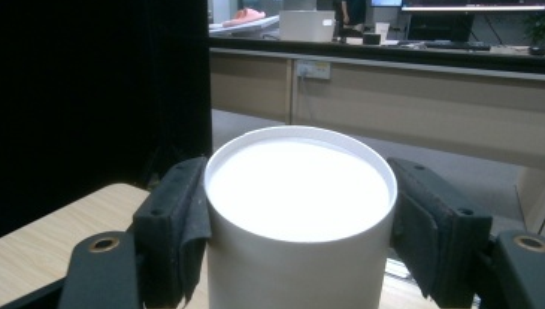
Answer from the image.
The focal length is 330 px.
[request] How much distance separates the camera from the uppermost cup seen at 294,278? Use metres.
[reply] The uppermost cup seen at 294,278 sits about 0.07 metres away.
[request] Estimate the distance from the camera to the point at 466,18. Use metres.
[reply] Approximately 1.56 metres.
[request] How far is the point at 460,20 from where the picture was taken? Use metres.
[reply] 1.57 metres, roughly.
[request] is the point at 214,106 nearer to camera compared to the point at 197,193
[reply] no
[request] How far apart, point to point, are the uppermost cup seen at 294,278 and the point at 214,106? Use metres.
[reply] Around 1.99 metres, point to point.
[request] Which one is more in the foreground, the point at 438,148 or the point at 511,82?
[reply] The point at 511,82, by the look of it.
[request] Guess how far the point at 84,91 is from the lens. Use metres.
[reply] The point at 84,91 sits about 1.32 metres away.
